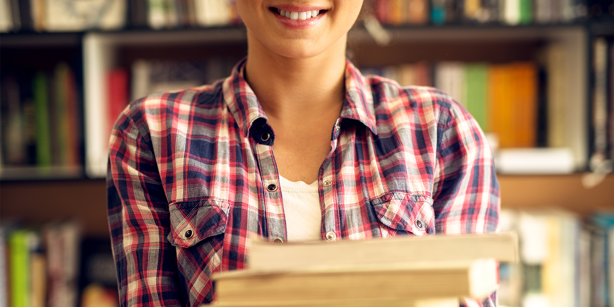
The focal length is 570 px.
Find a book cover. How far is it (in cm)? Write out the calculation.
Location: (599, 105)
Opposite edges: (597, 169), (600, 37)
Size in the image = sqrt((600 - 597)^2 + (169 - 37)^2) = 132 px
Actual size: about 23.5 cm
Distance = focal length * actual size / size in the image = 570 * 23.5 / 132 = 101.5 cm
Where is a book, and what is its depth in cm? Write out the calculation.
Location: (380, 247)
Opposite edges: (249, 258), (516, 245)
Size in the image = sqrt((516 - 249)^2 + (258 - 245)^2) = 267 px
Actual size: about 20.1 cm
Distance = focal length * actual size / size in the image = 570 * 20.1 / 267 = 42.9 cm
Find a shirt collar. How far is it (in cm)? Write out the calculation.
Location: (255, 111)
Opposite edges: (224, 98), (373, 100)
Size in the image = sqrt((373 - 224)^2 + (100 - 98)^2) = 149 px
Actual size: about 17.9 cm
Distance = focal length * actual size / size in the image = 570 * 17.9 / 149 = 68.5 cm
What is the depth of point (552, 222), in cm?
107.2
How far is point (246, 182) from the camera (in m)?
0.64
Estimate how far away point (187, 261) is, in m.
0.63
